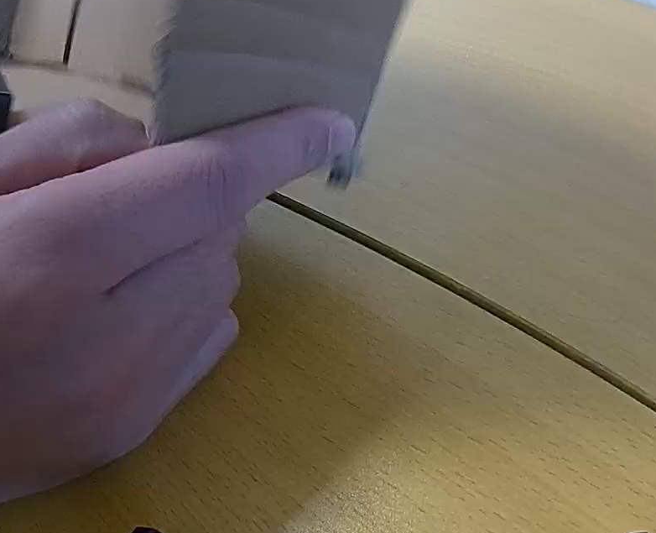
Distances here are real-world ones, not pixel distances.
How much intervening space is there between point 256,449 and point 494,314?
0.271ft

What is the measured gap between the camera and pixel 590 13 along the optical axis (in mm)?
502

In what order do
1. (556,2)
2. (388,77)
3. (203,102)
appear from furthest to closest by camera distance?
1. (556,2)
2. (388,77)
3. (203,102)

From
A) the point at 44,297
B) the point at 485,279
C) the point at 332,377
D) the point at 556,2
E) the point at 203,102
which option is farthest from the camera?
the point at 556,2

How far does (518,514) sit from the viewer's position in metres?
0.103

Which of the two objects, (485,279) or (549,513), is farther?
(485,279)

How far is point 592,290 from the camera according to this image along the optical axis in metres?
0.156

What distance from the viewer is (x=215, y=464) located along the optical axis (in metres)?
0.121

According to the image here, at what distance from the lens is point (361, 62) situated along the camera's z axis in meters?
0.137

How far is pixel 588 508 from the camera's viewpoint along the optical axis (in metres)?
0.101

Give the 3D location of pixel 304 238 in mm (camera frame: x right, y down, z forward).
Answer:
(-8, -10, 186)

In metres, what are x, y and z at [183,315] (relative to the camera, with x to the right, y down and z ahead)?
(-0.035, 0.011, 0.122)

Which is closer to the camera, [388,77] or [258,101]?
[258,101]

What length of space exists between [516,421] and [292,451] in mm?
58

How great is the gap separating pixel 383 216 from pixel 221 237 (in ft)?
0.278

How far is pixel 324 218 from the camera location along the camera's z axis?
196 mm

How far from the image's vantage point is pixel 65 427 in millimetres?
103

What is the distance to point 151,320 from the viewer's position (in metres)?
0.112

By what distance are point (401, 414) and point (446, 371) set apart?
0.062 ft

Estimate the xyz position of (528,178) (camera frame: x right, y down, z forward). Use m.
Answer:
(0.084, -0.041, 0.210)

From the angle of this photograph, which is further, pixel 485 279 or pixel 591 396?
pixel 485 279

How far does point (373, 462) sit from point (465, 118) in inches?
7.64
